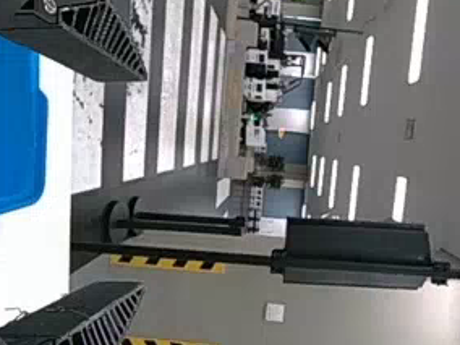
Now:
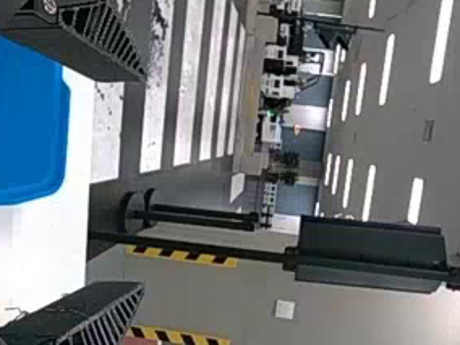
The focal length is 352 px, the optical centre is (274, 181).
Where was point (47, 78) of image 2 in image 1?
[23, 89]
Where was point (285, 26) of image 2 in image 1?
[266, 30]
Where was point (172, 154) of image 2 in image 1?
[155, 161]
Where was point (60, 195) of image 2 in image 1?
[41, 205]
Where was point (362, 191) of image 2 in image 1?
[347, 192]
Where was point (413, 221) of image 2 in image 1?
[398, 219]
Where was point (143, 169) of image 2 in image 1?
[126, 177]
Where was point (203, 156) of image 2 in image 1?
[187, 162]
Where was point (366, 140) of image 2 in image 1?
[350, 140]
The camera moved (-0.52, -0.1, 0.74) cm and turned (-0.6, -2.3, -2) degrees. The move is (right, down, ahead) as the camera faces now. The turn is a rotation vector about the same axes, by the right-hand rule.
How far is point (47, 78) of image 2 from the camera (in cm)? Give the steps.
Same point in image 1: (23, 89)
Lens distortion: small
With the camera's turn undone = (23, 89) rotated by (0.6, 2.3, 2) degrees = (46, 79)
Parallax in x = 46 - 47 = -1 px, too small to triangulate
Estimated depth ≈ 36.1 cm
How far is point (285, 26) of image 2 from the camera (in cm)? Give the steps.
Same point in image 1: (266, 30)
Lens distortion: small
With the camera's turn undone = (266, 30) rotated by (0.6, 2.3, 2) degrees = (285, 26)
Parallax in x = 285 - 285 = 0 px, too small to triangulate
Estimated depth ≈ 900.1 cm
